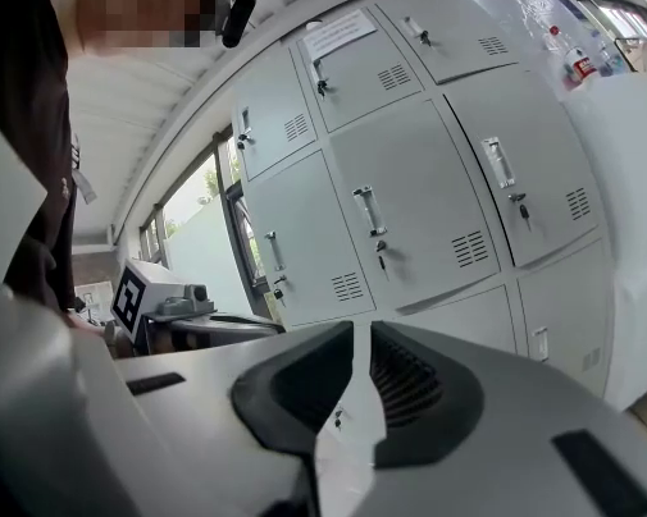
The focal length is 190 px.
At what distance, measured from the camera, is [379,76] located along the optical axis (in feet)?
1.140

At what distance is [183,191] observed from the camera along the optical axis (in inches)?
91.49

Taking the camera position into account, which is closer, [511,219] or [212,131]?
[511,219]

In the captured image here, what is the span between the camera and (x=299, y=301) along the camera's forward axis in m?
0.548

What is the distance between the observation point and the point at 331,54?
0.393 meters

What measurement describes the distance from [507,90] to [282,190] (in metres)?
0.636

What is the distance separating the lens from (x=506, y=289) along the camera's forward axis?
30.7 cm

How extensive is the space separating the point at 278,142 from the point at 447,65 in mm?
503

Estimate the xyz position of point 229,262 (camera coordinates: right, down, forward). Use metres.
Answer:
(-0.932, 0.059, 1.904)

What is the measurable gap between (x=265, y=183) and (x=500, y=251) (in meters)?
0.630

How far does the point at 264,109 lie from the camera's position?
523 mm

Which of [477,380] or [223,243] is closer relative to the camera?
[477,380]

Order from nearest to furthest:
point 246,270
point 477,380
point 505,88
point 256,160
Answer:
point 477,380 → point 505,88 → point 256,160 → point 246,270

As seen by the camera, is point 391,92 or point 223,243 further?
point 223,243

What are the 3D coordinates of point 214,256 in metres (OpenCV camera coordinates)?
(-1.176, 0.003, 2.026)

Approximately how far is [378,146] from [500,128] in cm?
27.8

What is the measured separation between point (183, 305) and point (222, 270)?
6.582 feet

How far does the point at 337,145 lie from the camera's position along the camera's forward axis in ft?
1.324

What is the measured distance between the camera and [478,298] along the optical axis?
1.113 ft

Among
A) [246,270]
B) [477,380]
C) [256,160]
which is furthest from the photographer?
[246,270]

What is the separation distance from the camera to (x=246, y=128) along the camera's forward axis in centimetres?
56.6

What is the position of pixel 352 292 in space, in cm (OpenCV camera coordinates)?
(7.0, 8.4, 47.1)
